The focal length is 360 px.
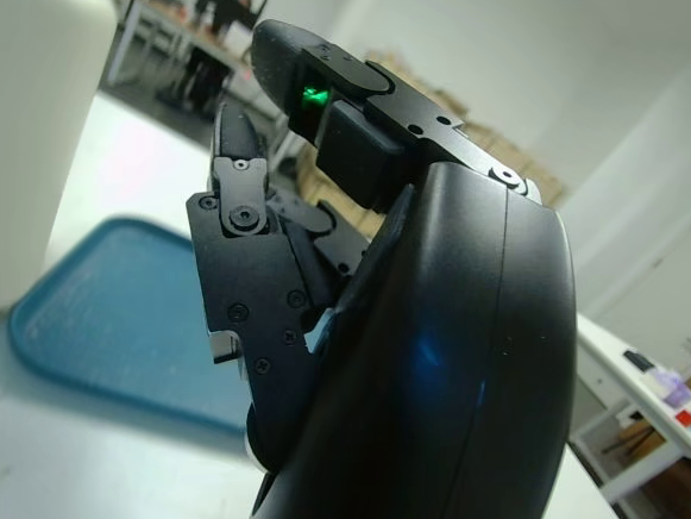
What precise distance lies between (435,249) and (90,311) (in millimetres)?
228

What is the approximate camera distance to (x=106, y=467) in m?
0.160

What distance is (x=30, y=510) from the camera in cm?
13.2

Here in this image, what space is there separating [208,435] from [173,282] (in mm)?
122

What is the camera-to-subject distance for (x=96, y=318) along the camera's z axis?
20.8 cm

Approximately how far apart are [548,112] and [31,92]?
4229mm

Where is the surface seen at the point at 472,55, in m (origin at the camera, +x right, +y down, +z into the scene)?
(1.169, -1.880, 3.297)

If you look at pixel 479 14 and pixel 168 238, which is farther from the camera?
pixel 479 14

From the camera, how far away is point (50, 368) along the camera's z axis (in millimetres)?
170

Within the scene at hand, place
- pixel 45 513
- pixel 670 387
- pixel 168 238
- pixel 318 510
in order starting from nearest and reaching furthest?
pixel 318 510 < pixel 45 513 < pixel 168 238 < pixel 670 387

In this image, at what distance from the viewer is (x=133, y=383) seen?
0.637 ft

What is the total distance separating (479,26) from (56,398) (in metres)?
3.928

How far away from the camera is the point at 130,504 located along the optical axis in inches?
6.15

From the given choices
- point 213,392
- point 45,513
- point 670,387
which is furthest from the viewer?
point 670,387

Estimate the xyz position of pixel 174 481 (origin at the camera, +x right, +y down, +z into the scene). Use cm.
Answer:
(-8.5, 11.0, 17.5)

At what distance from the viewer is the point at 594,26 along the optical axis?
3125 mm

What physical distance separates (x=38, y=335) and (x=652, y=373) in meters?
1.653

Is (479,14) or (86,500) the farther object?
(479,14)

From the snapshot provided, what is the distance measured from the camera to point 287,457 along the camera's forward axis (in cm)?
6.5

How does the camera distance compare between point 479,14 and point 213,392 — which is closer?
point 213,392

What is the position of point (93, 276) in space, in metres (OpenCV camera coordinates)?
(-0.169, 0.012, 0.228)

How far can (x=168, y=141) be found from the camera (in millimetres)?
494

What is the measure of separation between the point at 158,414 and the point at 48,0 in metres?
0.190
